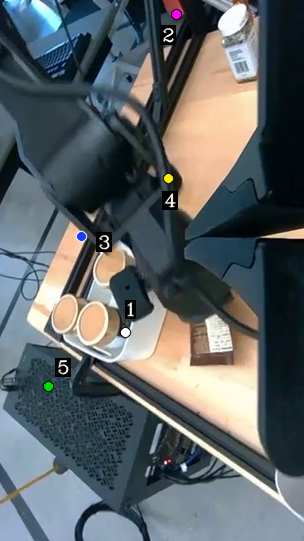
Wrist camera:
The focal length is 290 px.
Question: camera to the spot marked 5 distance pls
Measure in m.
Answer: 0.93 metres

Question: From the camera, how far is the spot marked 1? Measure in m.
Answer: 0.40 metres

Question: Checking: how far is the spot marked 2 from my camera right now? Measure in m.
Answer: 0.63 metres

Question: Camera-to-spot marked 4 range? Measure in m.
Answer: 0.20 metres

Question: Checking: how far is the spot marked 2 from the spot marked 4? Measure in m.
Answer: 0.66 metres

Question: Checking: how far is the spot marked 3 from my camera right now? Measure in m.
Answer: 0.65 metres

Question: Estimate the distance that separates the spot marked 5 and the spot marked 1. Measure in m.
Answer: 0.68 metres

